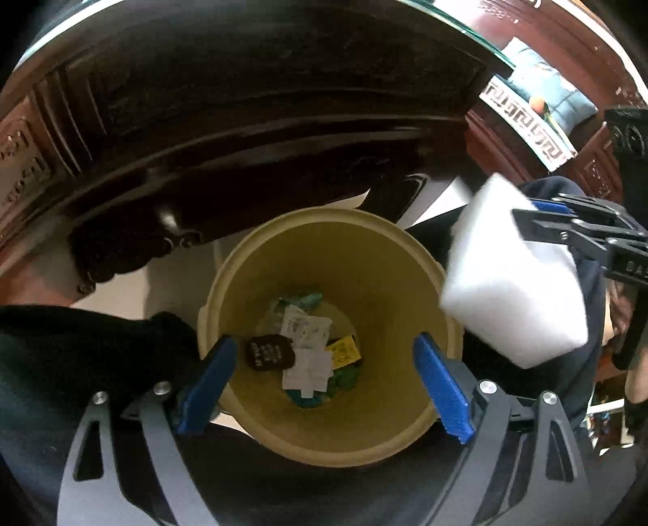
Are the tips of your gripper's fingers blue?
Yes, the fingertips are blue.
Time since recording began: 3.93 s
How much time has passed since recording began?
3.93 s have passed since recording began.
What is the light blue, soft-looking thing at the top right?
A cushion
What is the depth value of the foam block at [510, 279], in cm?
7.4 centimeters
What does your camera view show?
Two grippers are working among dark carved wooden furniture, with a yellowish bin holding some litter below and a white block held in the gripper on the right.
